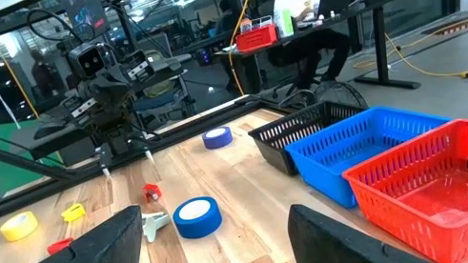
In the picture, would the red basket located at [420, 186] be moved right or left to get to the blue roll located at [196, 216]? Left.
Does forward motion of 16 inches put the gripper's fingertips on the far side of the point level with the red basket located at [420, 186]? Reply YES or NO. YES.
